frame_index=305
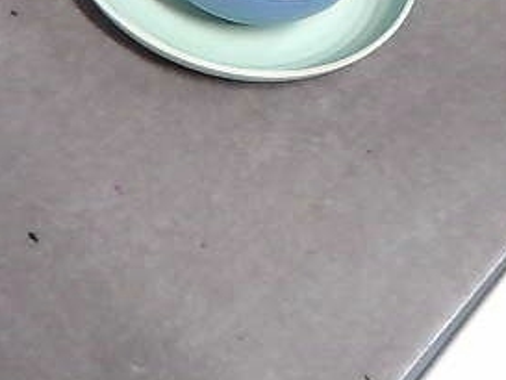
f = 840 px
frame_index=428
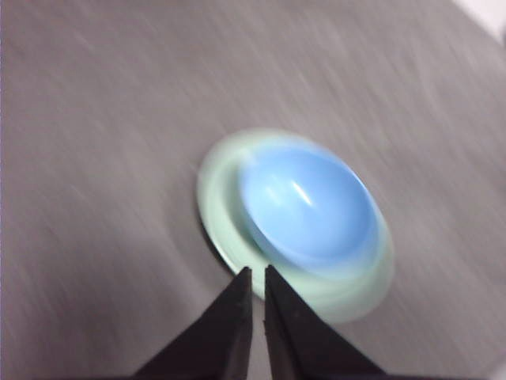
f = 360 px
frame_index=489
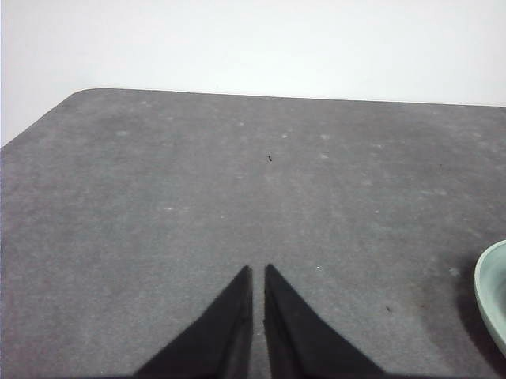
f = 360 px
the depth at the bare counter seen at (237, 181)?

42.7 centimeters

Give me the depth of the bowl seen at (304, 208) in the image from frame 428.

40.1 centimeters

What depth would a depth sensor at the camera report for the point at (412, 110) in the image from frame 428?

61.6 centimeters

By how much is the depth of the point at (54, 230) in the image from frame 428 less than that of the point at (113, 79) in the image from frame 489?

37.8 centimeters

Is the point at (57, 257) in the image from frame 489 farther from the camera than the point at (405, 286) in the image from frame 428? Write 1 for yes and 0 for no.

0

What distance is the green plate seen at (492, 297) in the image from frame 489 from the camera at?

29.2 centimeters

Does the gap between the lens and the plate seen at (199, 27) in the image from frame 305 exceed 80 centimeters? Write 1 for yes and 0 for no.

0

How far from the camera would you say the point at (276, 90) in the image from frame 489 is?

72.5 centimeters

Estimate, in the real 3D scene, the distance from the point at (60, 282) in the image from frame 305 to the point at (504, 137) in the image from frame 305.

24.3 centimeters

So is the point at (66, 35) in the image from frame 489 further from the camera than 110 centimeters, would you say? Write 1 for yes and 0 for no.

0

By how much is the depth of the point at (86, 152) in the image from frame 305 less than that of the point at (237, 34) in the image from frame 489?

26.9 centimeters

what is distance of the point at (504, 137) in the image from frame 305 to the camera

45.2 centimeters

